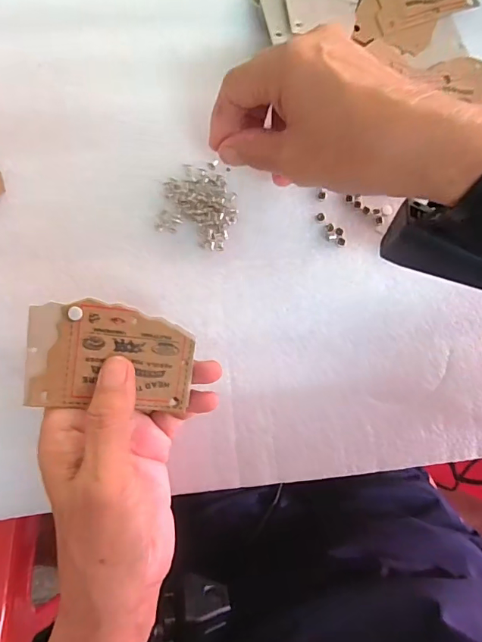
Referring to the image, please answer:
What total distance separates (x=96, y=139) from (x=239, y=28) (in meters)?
0.126

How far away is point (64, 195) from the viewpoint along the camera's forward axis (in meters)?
0.290

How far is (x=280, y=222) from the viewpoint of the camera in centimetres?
30.1

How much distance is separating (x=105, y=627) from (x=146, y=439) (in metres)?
0.093

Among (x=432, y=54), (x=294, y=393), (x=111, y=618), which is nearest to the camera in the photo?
(x=111, y=618)

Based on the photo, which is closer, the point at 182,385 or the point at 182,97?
the point at 182,385

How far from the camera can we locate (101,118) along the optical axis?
302 mm

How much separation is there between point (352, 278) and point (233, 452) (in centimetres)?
13.7

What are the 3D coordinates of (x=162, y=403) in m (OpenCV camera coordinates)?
(-0.043, 0.046, 0.242)

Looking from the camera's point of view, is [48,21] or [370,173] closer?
[370,173]

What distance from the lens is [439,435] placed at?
0.293 meters

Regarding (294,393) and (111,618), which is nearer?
(111,618)

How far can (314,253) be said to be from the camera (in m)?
0.300

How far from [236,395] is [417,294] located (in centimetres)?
13.9

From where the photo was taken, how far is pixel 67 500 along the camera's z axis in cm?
20.0

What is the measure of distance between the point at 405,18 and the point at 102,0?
0.211 m

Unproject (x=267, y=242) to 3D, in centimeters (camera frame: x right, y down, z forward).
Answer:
(1.7, -5.1, 29.8)

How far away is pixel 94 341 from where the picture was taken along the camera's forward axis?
225 mm

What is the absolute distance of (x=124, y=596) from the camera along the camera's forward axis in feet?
0.660

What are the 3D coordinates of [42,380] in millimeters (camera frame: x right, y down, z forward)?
(-100, 30, 219)

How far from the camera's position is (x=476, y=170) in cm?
19.3

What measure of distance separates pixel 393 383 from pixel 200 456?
133mm

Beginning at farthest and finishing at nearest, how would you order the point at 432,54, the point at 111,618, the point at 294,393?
the point at 432,54 > the point at 294,393 > the point at 111,618
